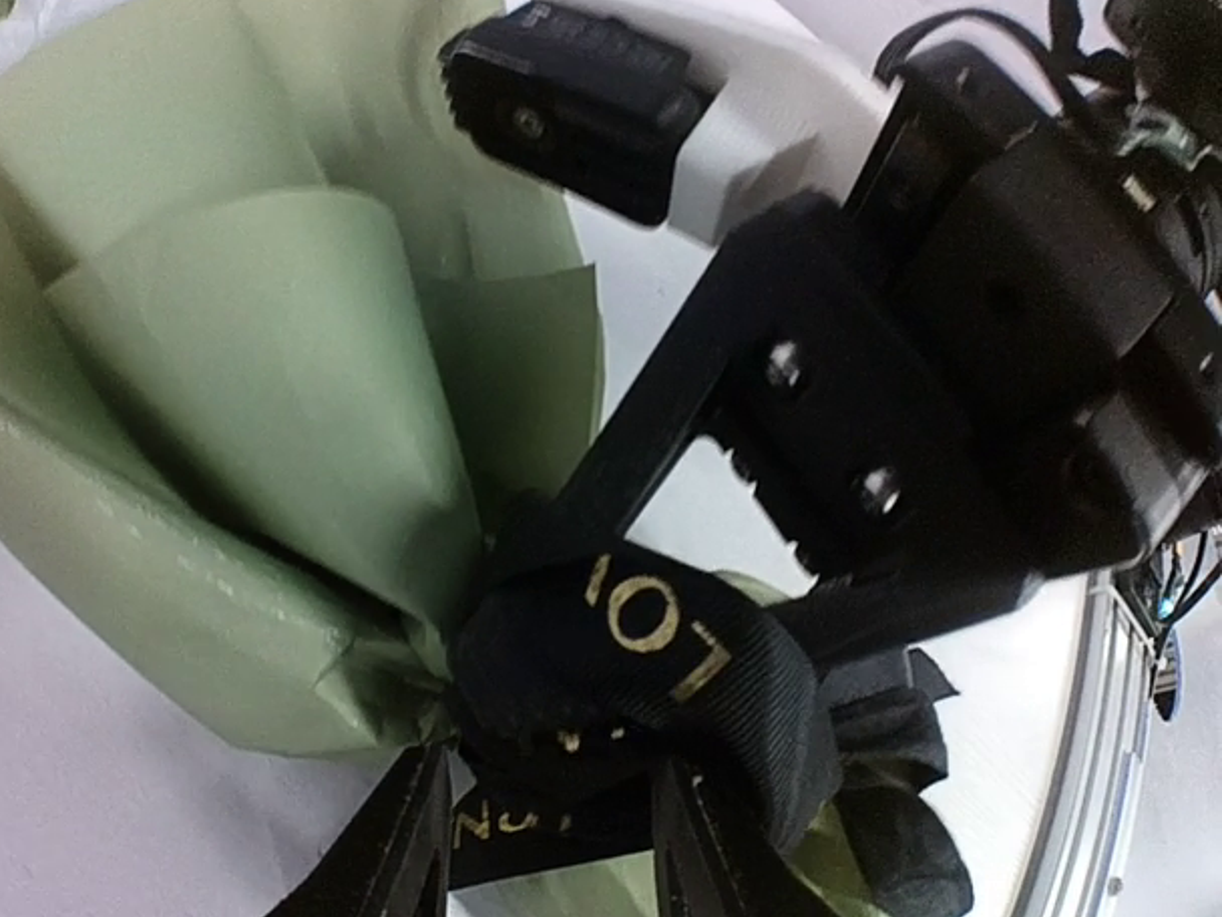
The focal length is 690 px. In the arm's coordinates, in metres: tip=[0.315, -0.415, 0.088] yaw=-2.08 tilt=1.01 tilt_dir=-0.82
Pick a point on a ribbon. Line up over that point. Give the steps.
Ribbon: pixel (680, 656)
Going straight down, the gripper lands at: (563, 770)
Offset right in the picture ≈ 0.002 m
Offset up in the picture ≈ 0.014 m
Picture right, in the arm's axes = (cos(yaw), sin(yaw)) = (cos(-2.08), sin(-2.08)) = (-0.487, -0.873)
Picture up, in the arm's axes = (-sin(yaw), cos(yaw)) = (0.873, -0.487)
Move = offset right × picture right + offset up × picture up = 0.002 × (-0.487, -0.873) + 0.014 × (0.873, -0.487) = (0.011, -0.009) m
Target = tip + move = (0.315, -0.415) + (0.011, -0.009) = (0.326, -0.424) m
Length of the move = √(0.011² + (-0.009)²) = 0.014 m
Already lined up (within 0.02 m)? 0.014 < 0.02, so yes
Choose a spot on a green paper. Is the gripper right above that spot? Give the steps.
Green paper: pixel (238, 354)
Going straight down, the gripper lands at: (563, 770)
Offset right in the picture ≈ -0.058 m
Offset up in the picture ≈ 0.061 m
Picture right, in the arm's axes = (cos(yaw), sin(yaw)) = (cos(-2.08), sin(-2.08)) = (-0.487, -0.873)
Picture up, in the arm's axes = (-sin(yaw), cos(yaw)) = (0.873, -0.487)
Move = offset right × picture right + offset up × picture up = -0.058 × (-0.487, -0.873) + 0.061 × (0.873, -0.487) = (0.081, 0.021) m
Target = tip + move = (0.315, -0.415) + (0.081, 0.021) = (0.396, -0.394) m
Length of the move = √(0.081² + 0.021²) = 0.084 m
Lined up (within 0.02 m)? 0.084 ≥ 0.02, so no
